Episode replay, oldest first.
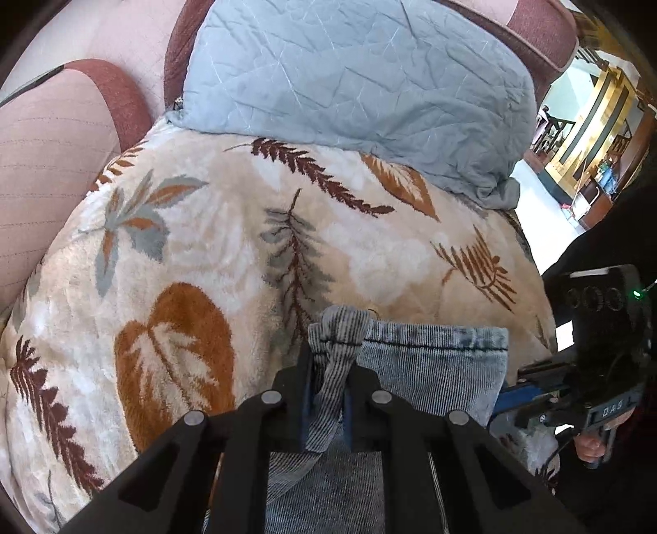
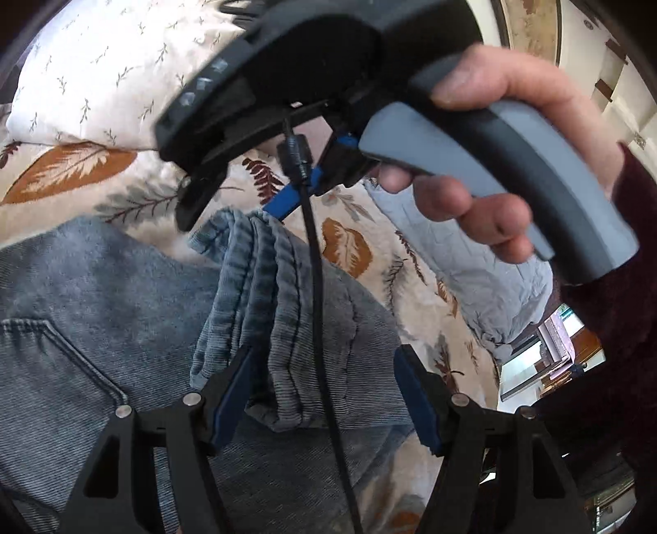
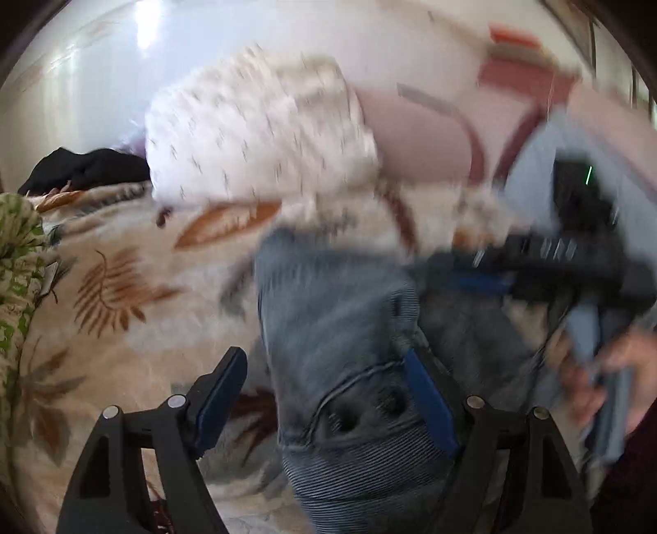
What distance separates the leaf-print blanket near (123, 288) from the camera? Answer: ~22.0 centimetres.
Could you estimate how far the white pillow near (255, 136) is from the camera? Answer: ~31.1 centimetres.
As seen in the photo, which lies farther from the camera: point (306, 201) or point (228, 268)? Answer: Point (306, 201).
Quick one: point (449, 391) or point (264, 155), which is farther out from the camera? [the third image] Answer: Point (264, 155).
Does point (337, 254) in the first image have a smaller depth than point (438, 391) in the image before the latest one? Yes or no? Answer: No.
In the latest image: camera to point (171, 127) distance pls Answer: ~28.9 centimetres.
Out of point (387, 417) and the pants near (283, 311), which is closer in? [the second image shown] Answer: The pants near (283, 311).
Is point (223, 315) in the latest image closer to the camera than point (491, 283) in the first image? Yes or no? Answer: Yes.
